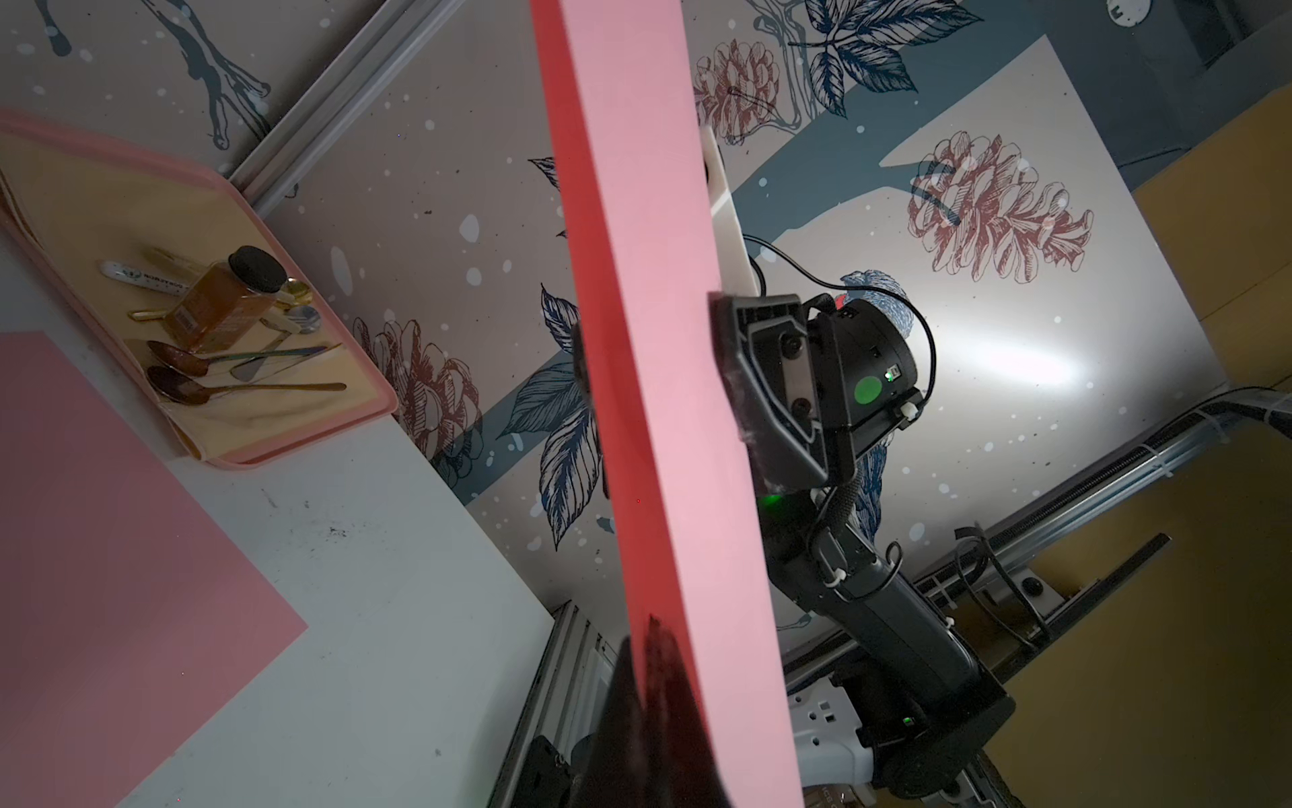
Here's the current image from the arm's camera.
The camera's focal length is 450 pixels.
> Looking at this photo directly, which side of the picture is the paper at 145,621 on, left or right?
left
> Pushing it away from the image centre, which direction does the jar go: right or left?
left
